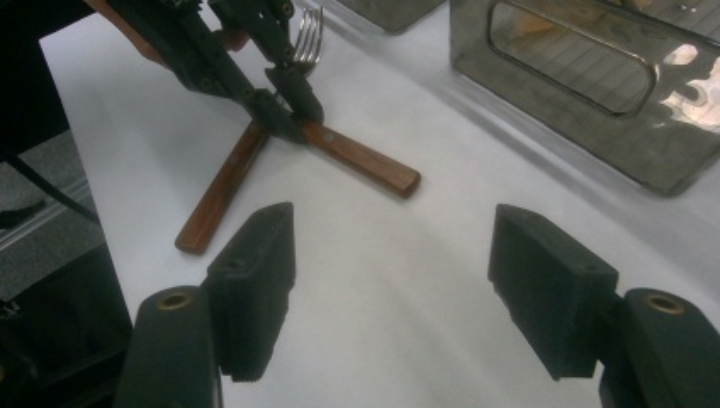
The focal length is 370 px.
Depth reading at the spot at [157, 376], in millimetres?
51 mm

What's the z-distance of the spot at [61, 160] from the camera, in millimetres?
1312 mm

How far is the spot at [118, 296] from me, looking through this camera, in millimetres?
289 mm

